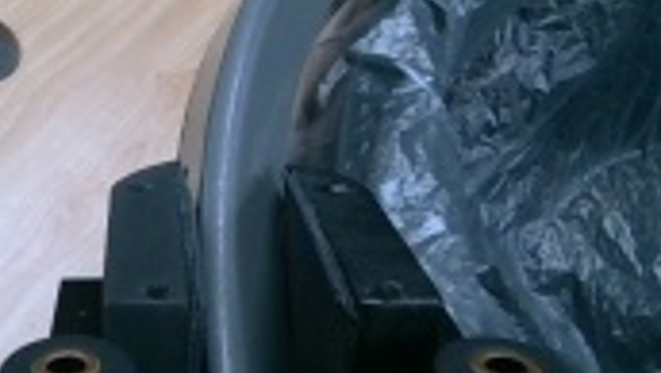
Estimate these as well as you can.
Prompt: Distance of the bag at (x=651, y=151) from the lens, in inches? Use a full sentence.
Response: From the viewpoint of this photo, the bag at (x=651, y=151) is 10.0 inches away.

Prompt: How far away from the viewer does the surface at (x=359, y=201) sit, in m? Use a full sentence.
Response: The surface at (x=359, y=201) is at a depth of 0.097 metres.

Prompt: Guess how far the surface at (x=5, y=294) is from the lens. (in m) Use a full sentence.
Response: The depth of the surface at (x=5, y=294) is 0.373 metres.

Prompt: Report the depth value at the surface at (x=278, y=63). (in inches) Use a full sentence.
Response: The surface at (x=278, y=63) has a depth from the camera of 4.8 inches.

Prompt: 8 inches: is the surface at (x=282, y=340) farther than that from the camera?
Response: no

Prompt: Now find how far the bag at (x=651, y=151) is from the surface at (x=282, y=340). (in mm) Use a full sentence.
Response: The distance of the surface at (x=282, y=340) from the bag at (x=651, y=151) is about 187 millimetres.

